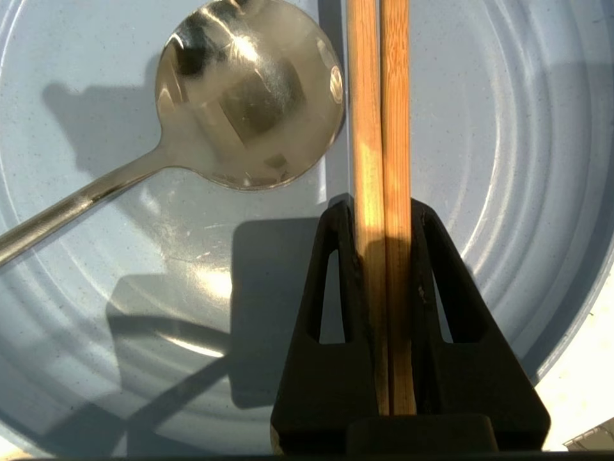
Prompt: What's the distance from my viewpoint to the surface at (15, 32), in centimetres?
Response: roughly 12.4cm

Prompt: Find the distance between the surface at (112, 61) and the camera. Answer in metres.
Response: roughly 0.126m

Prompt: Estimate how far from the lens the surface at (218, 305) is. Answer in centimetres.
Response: roughly 13.4cm

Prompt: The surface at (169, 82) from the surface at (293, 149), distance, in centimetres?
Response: roughly 3.9cm

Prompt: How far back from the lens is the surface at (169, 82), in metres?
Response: roughly 0.119m

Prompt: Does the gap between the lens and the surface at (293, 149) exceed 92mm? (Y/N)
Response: Y

